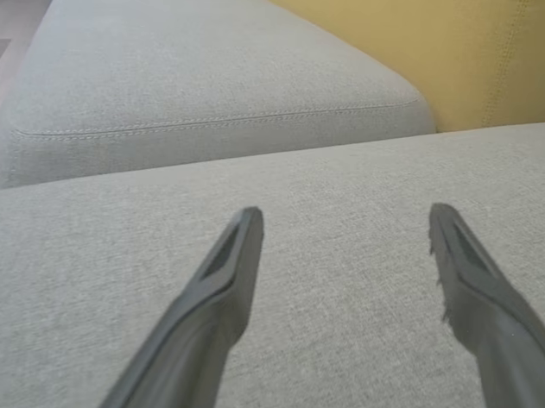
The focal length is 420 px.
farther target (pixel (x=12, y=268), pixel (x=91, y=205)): pixel (x=91, y=205)
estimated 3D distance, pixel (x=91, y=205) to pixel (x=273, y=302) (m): 0.143
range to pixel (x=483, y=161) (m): 0.322
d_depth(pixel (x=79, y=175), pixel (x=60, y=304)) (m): 0.261
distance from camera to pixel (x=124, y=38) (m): 0.648
